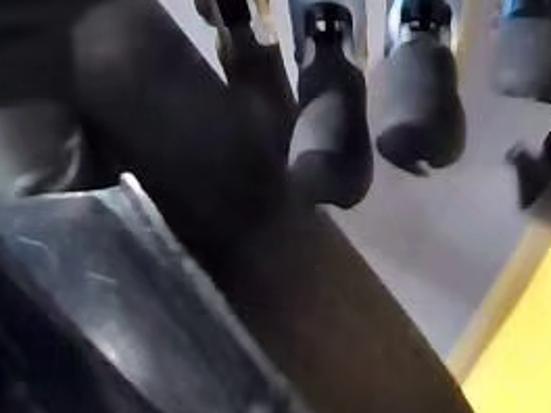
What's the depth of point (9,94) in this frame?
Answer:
It's roughly 9.0 cm from the lens.
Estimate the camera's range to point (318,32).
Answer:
Somewhere near 17.9 cm.
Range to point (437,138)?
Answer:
It's 14.7 cm away.
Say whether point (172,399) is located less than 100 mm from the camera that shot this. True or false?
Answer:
False
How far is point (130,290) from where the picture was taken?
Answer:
Roughly 20.3 cm.
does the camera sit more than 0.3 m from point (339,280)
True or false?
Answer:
False
